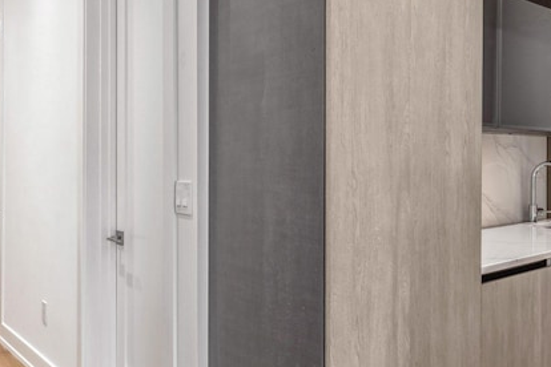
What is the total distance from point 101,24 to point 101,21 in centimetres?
1

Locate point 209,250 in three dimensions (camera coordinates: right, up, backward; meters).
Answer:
(-0.20, -0.21, -1.70)

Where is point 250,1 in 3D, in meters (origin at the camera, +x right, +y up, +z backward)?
(-0.07, 0.51, -1.53)

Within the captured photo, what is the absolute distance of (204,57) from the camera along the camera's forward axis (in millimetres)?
1672

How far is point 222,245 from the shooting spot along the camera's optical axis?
1.66 meters

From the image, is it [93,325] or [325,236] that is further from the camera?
[93,325]

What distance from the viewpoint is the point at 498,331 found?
1.87 meters

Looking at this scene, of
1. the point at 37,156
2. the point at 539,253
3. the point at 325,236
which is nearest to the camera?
the point at 325,236

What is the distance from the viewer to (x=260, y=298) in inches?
59.6

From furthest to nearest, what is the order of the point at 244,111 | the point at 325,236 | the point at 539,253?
the point at 539,253 > the point at 244,111 > the point at 325,236

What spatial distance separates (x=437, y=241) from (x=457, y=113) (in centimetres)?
41

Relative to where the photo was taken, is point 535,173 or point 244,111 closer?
point 244,111

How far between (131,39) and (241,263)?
1.38 metres

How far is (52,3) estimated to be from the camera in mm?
2843

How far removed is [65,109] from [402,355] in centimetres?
202

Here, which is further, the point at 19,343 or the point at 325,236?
the point at 19,343

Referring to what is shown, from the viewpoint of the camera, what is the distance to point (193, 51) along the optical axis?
1669 millimetres

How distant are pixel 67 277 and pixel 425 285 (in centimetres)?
186

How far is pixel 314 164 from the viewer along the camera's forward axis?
4.40 ft

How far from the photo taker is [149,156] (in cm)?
236

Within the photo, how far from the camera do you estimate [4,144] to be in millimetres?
3635

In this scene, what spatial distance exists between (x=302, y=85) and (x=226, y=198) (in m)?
0.45

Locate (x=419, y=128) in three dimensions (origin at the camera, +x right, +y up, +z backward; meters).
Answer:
(0.42, 0.16, -1.56)
